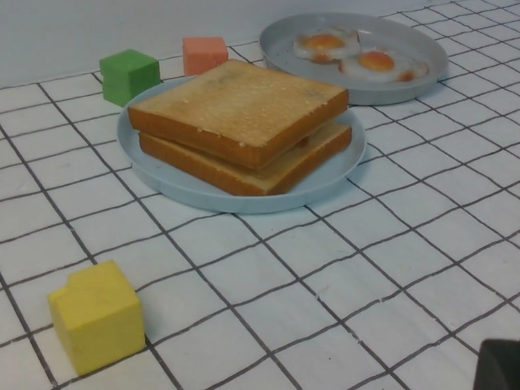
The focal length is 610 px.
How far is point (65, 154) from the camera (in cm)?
46.2
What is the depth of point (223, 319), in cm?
34.2
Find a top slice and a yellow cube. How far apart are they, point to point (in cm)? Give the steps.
Top slice: at (240, 113), depth ≈ 43.9 cm
Yellow cube: at (96, 310), depth ≈ 29.2 cm
Difference in the image plane ≈ 13.6 cm
Depth difference = 43.9 − 29.2 = 14.7 cm
Total distance = √(difference in the image plane² + depth difference²) = √(13.6² + 14.7²) = 20.0 cm
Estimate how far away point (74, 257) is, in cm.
37.2
